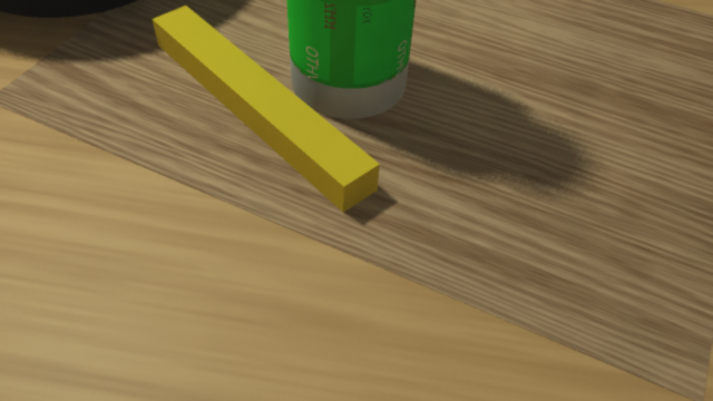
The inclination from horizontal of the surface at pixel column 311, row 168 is 90 degrees.
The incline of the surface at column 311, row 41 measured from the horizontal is 90 degrees.
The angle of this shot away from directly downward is 41 degrees.
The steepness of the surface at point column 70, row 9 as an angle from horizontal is 60 degrees.
